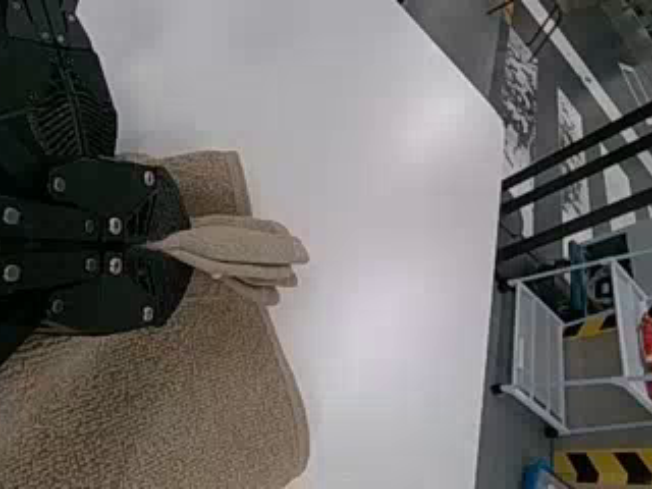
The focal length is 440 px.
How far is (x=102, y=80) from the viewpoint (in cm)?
24.6

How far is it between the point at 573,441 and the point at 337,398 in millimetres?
1917

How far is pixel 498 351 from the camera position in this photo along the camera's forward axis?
1.88m

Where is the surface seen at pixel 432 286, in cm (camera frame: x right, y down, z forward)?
(10.2, 4.0, 41.7)

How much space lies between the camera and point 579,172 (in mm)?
1946

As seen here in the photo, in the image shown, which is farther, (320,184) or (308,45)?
(308,45)

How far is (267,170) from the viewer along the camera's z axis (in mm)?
350

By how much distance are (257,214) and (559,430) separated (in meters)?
1.96

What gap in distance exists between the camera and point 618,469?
1.63 metres

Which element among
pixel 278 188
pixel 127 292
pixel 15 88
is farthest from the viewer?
pixel 278 188

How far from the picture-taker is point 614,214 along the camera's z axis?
1731mm

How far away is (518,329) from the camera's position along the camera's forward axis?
6.126 ft

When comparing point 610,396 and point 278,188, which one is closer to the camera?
point 278,188

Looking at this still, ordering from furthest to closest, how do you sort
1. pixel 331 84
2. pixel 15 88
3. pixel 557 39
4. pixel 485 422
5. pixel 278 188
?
pixel 557 39
pixel 485 422
pixel 331 84
pixel 278 188
pixel 15 88

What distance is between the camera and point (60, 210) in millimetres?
140

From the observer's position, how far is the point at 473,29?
3.15m

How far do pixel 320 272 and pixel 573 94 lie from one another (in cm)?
474.4

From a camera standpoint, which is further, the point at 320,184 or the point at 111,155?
the point at 320,184

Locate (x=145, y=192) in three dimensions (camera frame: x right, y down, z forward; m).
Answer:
(-0.073, -0.021, 0.181)

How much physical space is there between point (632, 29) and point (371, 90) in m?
9.12

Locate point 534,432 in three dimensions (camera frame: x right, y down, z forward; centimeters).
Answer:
(88.2, 79.7, 183.1)

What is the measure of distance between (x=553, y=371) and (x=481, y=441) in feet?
1.78

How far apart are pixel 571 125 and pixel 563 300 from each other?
2.14 m
